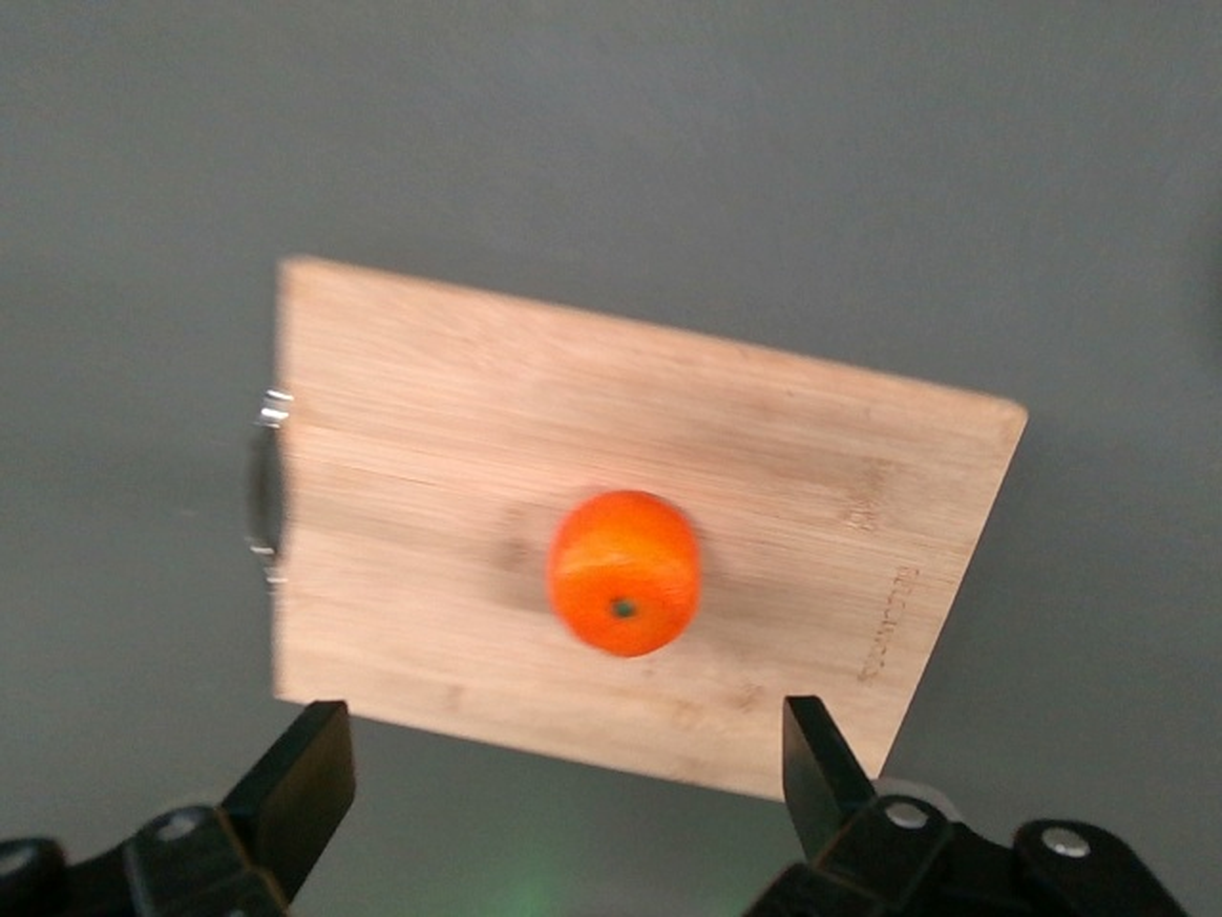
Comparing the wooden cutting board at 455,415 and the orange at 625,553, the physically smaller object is the orange.
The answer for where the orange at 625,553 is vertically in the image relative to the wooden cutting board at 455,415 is down.
